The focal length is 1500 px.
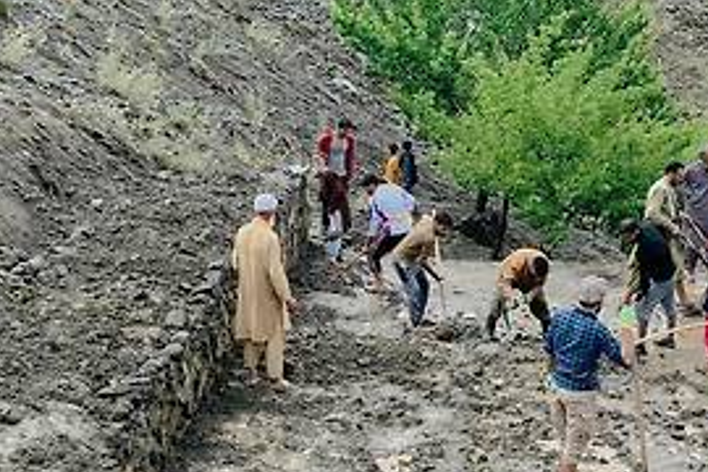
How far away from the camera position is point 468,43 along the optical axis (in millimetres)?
20683

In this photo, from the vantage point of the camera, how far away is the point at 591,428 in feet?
29.0

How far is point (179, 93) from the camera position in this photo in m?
19.0

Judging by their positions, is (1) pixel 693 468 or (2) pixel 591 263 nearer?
(1) pixel 693 468

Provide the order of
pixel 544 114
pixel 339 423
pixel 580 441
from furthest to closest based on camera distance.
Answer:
1. pixel 544 114
2. pixel 339 423
3. pixel 580 441

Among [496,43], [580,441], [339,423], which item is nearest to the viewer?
[580,441]

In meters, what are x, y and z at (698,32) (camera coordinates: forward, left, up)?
(30.78, -7.03, 4.14)

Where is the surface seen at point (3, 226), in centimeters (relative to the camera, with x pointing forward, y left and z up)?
(1161, 270, 7)

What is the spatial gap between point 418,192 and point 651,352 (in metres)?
8.08

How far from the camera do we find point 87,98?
612 inches

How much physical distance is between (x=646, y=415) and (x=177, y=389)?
3.37 m

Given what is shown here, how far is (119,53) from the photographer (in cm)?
1843

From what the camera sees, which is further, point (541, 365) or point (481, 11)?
point (481, 11)

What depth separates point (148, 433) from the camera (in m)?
8.79

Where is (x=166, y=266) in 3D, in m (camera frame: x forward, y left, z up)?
(11.53, 1.44, -0.23)

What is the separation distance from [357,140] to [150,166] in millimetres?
6953

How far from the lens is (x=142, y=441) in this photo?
8643 mm

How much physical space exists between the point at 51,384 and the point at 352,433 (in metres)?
2.43

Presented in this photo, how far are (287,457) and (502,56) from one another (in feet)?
34.9

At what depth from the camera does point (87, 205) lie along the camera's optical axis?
13.0 m

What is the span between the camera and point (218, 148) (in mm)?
17324

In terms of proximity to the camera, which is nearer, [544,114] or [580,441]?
[580,441]

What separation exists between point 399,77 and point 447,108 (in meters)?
0.80
